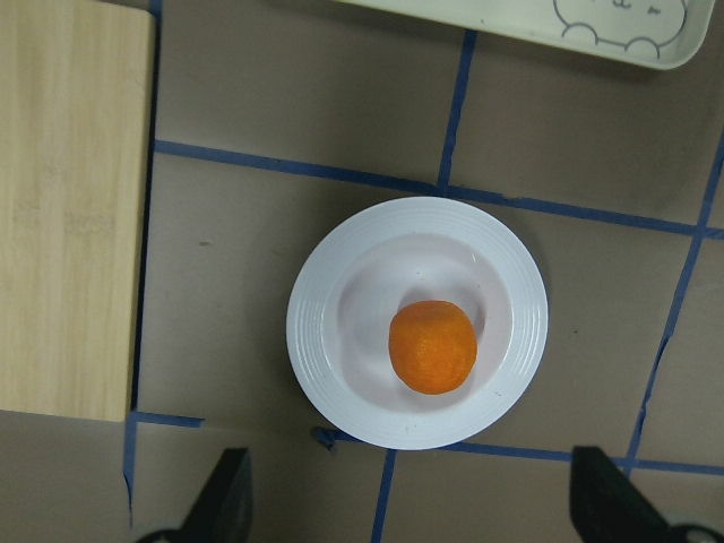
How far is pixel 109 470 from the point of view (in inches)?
19.37

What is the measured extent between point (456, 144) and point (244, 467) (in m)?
0.37

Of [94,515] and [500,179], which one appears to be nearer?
[500,179]

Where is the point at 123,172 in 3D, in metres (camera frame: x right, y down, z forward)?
(-0.203, -0.082, 0.436)

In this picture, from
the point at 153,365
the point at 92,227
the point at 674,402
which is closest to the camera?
the point at 92,227

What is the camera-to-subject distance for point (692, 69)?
46.0cm

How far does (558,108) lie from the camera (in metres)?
0.46

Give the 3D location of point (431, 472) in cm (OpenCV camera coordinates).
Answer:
(6.4, 20.1, 52.1)

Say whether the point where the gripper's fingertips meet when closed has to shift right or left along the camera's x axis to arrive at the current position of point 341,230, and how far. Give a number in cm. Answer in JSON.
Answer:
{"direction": "left", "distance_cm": 3.4}

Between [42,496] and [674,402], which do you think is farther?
[674,402]

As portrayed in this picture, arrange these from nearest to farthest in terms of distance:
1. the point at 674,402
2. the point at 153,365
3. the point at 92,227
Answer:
1. the point at 92,227
2. the point at 153,365
3. the point at 674,402

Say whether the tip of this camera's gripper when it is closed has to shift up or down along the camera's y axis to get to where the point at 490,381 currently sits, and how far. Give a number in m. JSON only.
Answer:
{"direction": "down", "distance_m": 0.046}

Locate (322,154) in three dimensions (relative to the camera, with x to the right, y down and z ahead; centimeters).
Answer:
(-3.8, -10.0, 45.2)

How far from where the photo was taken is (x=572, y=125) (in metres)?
0.46

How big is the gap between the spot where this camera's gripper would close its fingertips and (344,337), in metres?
0.30

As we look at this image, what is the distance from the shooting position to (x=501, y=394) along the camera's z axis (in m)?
0.49

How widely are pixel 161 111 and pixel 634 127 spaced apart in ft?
1.34

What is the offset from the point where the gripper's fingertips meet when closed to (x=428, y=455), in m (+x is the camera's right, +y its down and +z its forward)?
(0.049, 0.124, 0.356)

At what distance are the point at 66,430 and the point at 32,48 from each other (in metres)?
0.33

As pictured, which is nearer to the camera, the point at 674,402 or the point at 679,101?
the point at 679,101

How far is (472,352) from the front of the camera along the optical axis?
41.3cm

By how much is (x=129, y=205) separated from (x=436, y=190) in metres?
0.26

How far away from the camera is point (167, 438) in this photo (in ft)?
1.61

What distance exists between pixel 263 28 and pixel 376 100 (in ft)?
0.35

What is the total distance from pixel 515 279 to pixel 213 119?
0.29 meters

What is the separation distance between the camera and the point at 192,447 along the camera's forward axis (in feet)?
1.62

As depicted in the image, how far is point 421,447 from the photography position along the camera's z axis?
48.7 centimetres
